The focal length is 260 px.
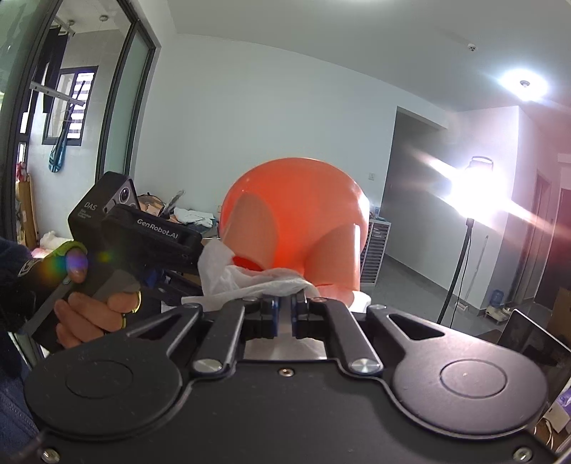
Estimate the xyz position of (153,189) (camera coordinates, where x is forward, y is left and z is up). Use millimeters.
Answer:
(2864, 1525, 437)

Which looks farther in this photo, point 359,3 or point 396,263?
point 396,263

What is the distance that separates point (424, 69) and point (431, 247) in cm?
254.5

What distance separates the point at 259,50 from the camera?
2747 mm

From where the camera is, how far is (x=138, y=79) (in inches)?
92.84

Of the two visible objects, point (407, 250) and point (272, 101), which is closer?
point (272, 101)

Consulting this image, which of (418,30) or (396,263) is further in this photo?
(396,263)

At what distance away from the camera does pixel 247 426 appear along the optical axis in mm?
37

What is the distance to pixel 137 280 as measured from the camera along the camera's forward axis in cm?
19.7

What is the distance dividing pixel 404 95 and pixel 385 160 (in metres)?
1.073

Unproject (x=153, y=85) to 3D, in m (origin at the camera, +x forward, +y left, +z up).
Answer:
(2.557, 1.531, 1.663)

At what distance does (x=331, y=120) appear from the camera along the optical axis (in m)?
3.172

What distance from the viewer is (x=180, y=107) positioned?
2710 millimetres

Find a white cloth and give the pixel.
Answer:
[246,278]

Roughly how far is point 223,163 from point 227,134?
0.342 m

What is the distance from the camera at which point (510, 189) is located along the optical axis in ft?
8.128

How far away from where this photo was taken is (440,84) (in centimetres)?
270.5

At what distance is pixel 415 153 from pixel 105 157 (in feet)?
13.902
